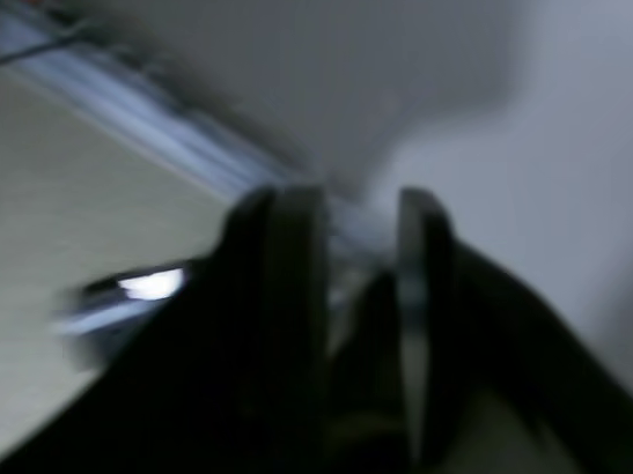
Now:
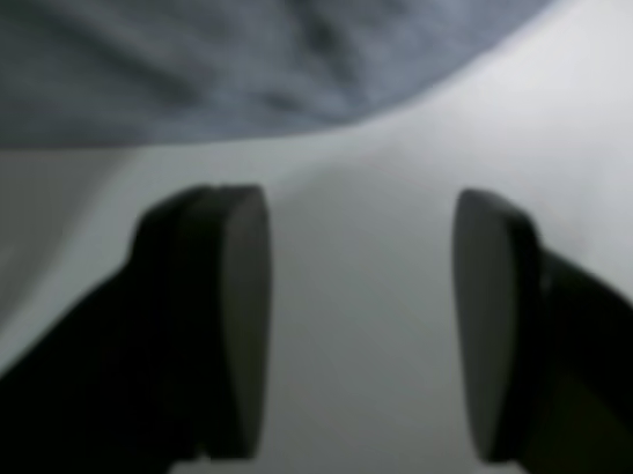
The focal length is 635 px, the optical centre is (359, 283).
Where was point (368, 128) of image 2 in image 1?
out of view
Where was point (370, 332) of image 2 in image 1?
out of view
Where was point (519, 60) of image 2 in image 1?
out of view
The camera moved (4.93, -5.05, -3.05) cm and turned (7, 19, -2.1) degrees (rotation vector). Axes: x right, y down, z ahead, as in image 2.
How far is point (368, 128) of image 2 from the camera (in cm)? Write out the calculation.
In image 1: out of view, so can't triangulate
Depth by eye ≈ 26.4 cm
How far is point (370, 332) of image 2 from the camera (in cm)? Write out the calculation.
In image 1: out of view, so can't triangulate
Depth by eye ≈ 29.2 cm
